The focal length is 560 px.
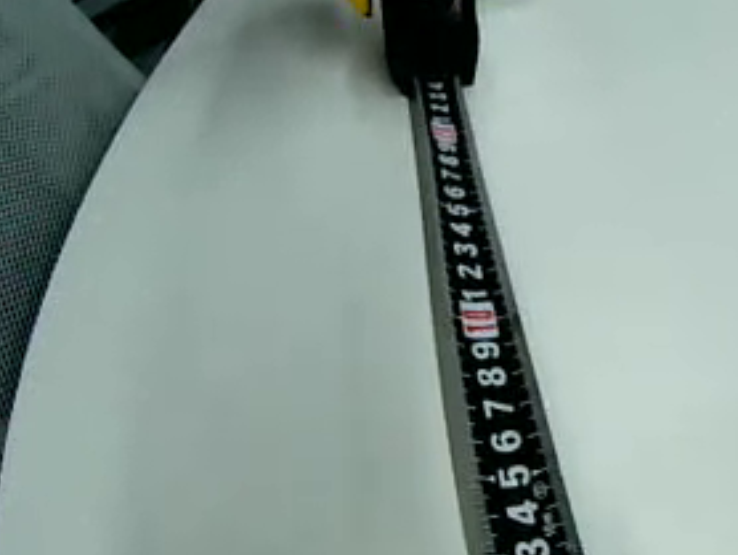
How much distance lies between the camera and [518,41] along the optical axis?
294 millimetres

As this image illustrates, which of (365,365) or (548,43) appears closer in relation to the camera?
(365,365)

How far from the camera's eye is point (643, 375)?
0.15 meters

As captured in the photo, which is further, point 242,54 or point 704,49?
point 242,54

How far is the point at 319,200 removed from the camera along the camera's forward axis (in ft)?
0.78

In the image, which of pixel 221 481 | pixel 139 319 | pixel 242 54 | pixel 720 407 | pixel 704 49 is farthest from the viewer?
pixel 242 54

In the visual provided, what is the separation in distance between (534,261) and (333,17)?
0.27 m

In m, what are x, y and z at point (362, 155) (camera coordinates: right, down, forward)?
(-0.005, -0.054, 0.250)

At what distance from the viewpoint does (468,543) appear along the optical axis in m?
0.14

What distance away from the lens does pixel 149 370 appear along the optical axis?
0.20m

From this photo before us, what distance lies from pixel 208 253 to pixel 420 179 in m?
0.09

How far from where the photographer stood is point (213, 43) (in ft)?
1.28

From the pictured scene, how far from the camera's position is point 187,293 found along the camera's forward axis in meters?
0.22

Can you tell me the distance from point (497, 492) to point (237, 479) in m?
0.08

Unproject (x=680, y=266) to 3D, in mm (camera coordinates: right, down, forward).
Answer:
(108, -5, 175)

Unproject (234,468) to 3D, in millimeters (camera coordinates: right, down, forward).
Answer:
(-45, 58, 168)

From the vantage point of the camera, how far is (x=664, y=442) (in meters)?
0.14

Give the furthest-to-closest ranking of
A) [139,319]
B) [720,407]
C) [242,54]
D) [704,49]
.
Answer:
[242,54] → [704,49] → [139,319] → [720,407]

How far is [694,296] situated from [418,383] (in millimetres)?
98

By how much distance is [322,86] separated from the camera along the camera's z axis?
30.1cm

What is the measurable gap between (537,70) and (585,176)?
8.9cm

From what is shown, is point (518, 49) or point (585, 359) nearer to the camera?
point (585, 359)

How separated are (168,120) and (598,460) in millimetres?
301
